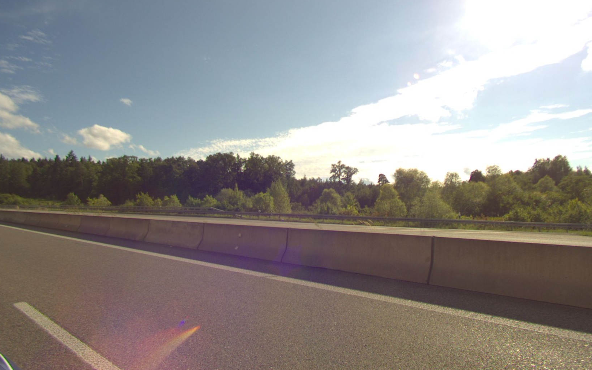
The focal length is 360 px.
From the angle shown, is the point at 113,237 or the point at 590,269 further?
the point at 113,237

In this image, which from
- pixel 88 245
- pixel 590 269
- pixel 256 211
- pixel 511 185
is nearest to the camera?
pixel 590 269

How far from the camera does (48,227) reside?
2071 cm

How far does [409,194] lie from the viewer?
4541 centimetres

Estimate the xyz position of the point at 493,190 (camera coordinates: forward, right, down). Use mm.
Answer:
(45404, 25074, 627)

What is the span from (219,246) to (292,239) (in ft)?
8.81

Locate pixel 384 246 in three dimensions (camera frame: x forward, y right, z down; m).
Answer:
(6.86, 1.69, 1.14)

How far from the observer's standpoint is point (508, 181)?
5325 cm

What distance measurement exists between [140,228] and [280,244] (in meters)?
7.38

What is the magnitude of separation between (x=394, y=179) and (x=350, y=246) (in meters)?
42.6

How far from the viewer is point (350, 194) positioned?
2145 inches

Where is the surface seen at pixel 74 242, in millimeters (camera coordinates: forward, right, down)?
(13159, -8081, 2048)

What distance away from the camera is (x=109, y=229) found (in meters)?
15.3

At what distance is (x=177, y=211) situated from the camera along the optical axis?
48.2 m

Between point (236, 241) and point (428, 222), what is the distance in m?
23.8

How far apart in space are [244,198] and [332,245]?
1644 inches

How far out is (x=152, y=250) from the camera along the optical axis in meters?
10.6

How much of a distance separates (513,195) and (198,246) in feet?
142

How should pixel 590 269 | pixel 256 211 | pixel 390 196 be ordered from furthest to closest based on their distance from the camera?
pixel 256 211 → pixel 390 196 → pixel 590 269

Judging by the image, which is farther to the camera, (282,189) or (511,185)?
(282,189)

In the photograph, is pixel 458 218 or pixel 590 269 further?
pixel 458 218

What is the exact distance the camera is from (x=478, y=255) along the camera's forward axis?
576 cm

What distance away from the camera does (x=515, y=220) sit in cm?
3107
